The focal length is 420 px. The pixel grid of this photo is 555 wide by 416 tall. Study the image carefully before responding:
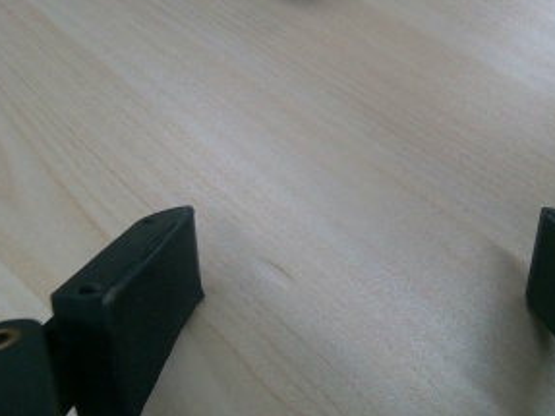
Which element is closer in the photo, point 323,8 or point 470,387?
point 470,387

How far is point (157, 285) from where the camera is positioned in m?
0.08

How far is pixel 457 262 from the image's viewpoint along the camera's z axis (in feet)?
0.37

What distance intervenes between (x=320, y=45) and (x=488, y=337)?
10.8cm

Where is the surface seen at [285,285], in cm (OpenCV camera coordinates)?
(0.2, 2.1, 11.4)

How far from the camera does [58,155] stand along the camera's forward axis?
13.9 centimetres

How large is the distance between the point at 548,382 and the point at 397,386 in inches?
1.44

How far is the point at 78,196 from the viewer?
133mm

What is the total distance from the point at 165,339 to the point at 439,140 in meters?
0.10

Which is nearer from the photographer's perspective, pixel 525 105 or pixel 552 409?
pixel 552 409

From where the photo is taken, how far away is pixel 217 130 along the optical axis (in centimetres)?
13.8

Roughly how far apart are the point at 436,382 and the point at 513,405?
18 mm

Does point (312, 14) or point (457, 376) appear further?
point (312, 14)

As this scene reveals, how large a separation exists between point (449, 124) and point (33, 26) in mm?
155

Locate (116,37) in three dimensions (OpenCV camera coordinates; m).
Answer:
(-0.058, -0.062, 0.159)

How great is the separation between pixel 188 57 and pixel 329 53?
0.05 m

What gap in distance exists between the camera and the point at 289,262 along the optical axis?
0.383 ft

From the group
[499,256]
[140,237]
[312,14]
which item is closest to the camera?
[140,237]

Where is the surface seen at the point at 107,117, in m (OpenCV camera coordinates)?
(-0.055, -0.030, 0.144)

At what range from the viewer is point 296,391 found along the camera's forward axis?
102 millimetres

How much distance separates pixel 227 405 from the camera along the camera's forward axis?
0.10 metres

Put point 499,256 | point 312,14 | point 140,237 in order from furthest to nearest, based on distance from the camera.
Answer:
point 312,14, point 499,256, point 140,237

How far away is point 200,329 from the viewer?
4.40 inches
